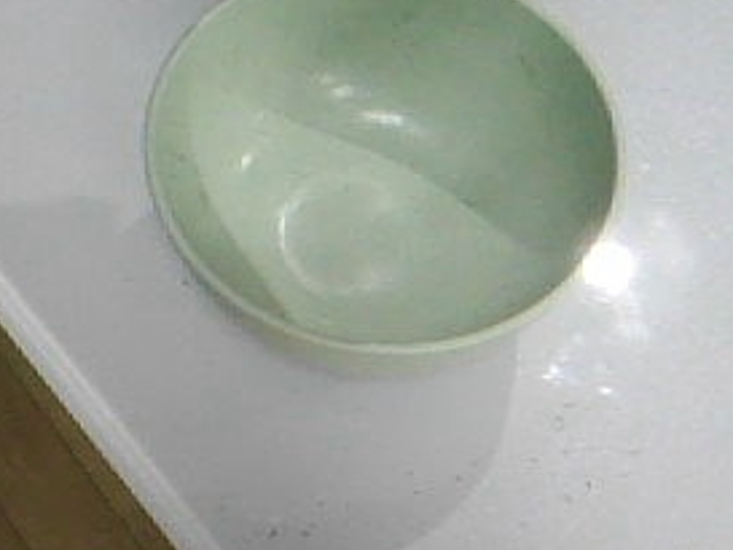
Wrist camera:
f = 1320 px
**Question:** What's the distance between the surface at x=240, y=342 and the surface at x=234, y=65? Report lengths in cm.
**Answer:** about 8.3 cm

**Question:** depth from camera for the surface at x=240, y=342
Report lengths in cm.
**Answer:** about 40.2 cm

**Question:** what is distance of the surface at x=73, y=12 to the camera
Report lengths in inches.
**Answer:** about 18.0 in

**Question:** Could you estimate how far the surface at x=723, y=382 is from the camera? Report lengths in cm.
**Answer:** about 41.4 cm

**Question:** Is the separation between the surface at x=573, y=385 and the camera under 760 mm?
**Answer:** yes

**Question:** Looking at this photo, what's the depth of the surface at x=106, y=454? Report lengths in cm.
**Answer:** about 38.3 cm

